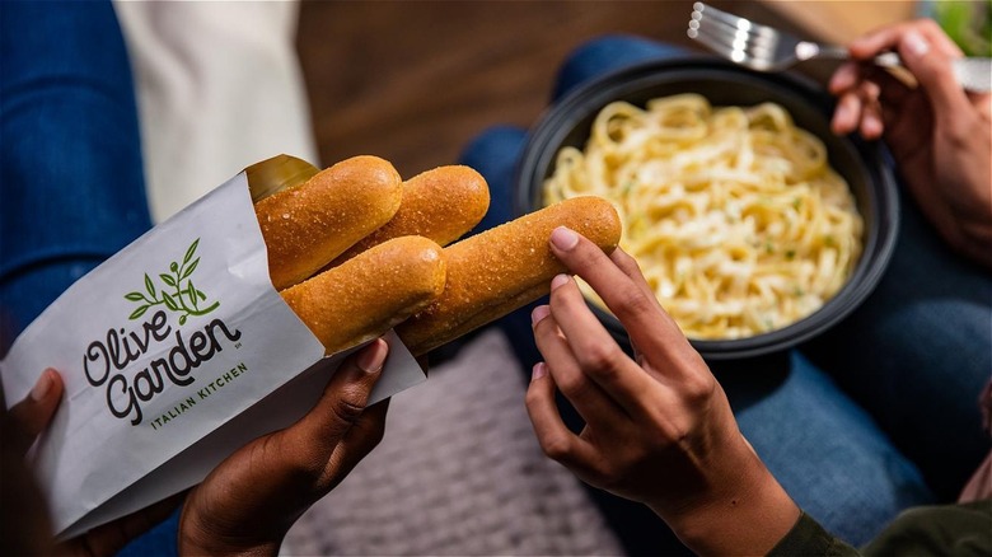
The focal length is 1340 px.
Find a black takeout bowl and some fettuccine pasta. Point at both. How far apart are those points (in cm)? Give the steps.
Black takeout bowl: at (729, 90), depth: about 83.9 cm
Fettuccine pasta: at (720, 209), depth: about 79.5 cm
Difference in the image plane: about 7.7 cm
Depth difference = 83.9 - 79.5 = 4.4 cm
Straight-line distance = sqrt(difference in the image plane^2 + depth difference^2) = sqrt(7.7^2 + 4.4^2) = 8.9 cm
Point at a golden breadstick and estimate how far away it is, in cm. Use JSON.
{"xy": [505, 271], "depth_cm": 60.4}
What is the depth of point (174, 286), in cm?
58.9
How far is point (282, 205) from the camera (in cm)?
60.3
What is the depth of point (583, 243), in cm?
59.3
